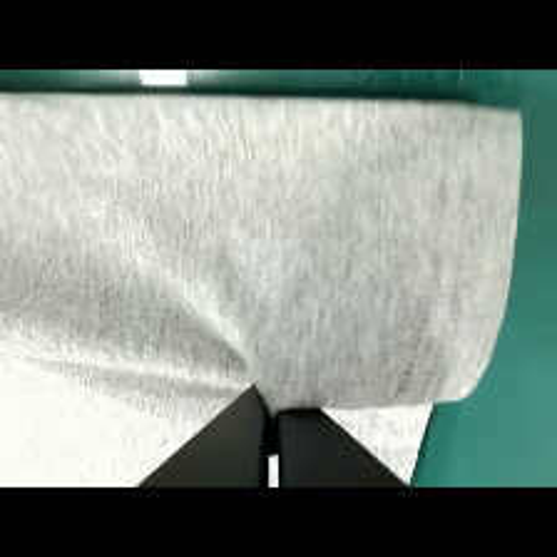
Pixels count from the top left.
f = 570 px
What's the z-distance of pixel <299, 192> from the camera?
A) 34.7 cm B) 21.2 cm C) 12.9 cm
B
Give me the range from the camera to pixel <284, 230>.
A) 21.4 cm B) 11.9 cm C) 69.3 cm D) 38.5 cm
A
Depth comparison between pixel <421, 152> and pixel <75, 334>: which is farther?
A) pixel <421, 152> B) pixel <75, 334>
B
